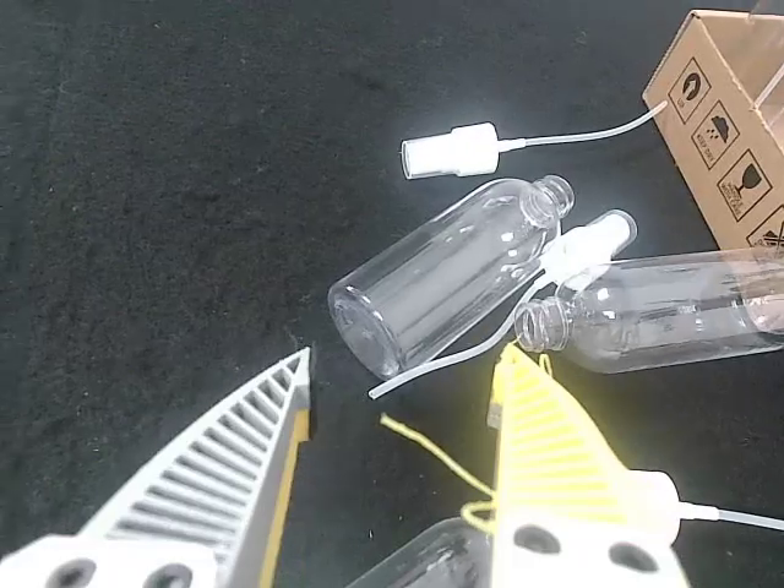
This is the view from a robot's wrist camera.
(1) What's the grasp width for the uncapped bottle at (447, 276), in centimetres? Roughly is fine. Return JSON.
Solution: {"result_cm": 4}
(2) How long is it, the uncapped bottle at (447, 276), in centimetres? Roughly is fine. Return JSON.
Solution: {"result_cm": 11}
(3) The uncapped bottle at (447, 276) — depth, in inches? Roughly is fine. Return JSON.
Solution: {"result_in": 8}
